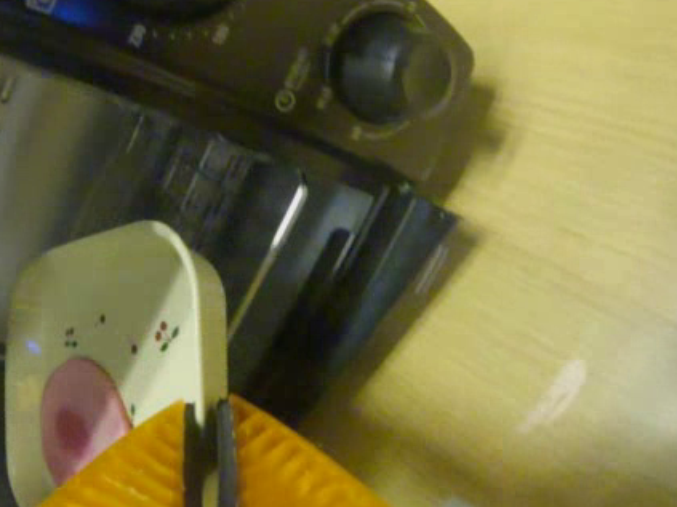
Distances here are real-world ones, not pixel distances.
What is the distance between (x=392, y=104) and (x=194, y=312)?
0.089 m

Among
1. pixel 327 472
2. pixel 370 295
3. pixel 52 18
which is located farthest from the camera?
pixel 370 295

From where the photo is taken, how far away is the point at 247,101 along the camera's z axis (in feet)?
0.410

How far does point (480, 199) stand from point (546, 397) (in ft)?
0.291

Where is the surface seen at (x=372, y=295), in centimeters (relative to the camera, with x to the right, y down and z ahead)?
(1.3, 1.8, 19.2)

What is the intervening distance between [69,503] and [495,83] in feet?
0.716

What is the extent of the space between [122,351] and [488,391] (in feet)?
0.443

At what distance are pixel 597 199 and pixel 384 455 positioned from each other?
0.132m

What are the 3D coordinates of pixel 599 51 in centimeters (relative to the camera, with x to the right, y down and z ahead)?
(10.9, -8.2, 16.6)

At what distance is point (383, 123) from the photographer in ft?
0.503

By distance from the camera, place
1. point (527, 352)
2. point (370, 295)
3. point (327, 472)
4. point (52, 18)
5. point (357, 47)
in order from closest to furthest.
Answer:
1. point (52, 18)
2. point (327, 472)
3. point (357, 47)
4. point (527, 352)
5. point (370, 295)

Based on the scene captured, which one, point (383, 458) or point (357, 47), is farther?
point (383, 458)

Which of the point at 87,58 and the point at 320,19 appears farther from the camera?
the point at 320,19

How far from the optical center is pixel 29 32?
85 millimetres

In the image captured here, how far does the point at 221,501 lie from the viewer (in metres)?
0.090

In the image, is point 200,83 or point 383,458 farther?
point 383,458

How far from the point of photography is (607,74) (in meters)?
0.164

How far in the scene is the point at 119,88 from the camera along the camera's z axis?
0.108 meters

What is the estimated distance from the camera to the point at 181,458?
10.8cm

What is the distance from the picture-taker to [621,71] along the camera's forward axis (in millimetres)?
159

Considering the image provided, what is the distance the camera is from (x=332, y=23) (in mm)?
129

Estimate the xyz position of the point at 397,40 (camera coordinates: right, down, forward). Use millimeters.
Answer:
(19, -65, 129)

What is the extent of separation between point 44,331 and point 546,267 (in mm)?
220
